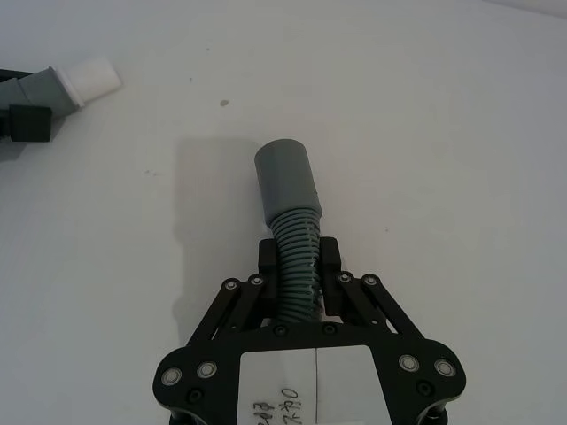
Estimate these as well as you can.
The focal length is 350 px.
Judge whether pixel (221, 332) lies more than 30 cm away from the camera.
Nope.
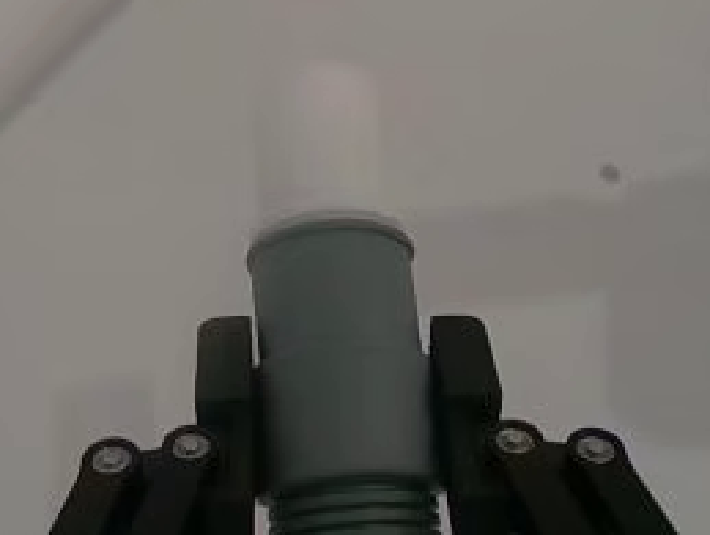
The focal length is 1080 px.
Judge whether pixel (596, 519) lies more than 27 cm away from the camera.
Nope.
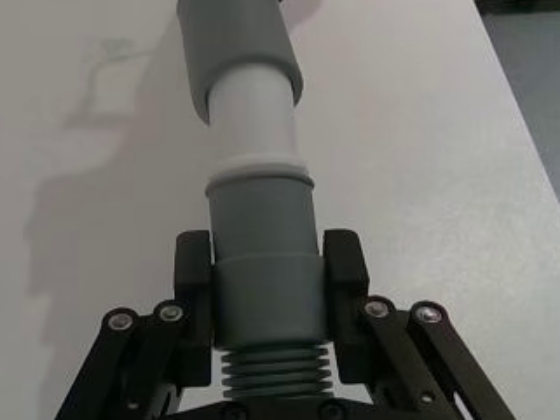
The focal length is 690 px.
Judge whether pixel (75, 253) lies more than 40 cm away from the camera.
Nope.
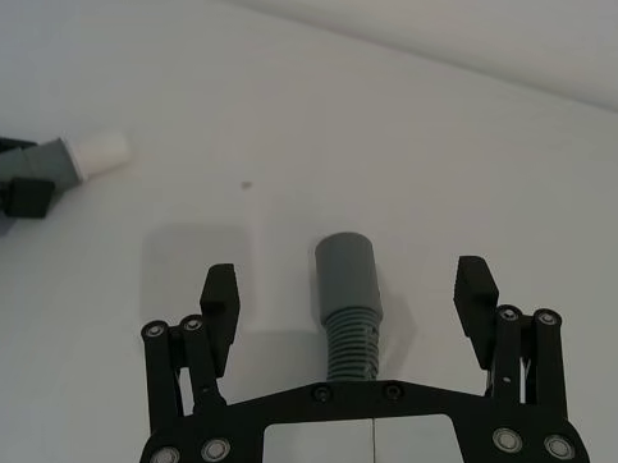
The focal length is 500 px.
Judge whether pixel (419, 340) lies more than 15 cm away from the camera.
Yep.
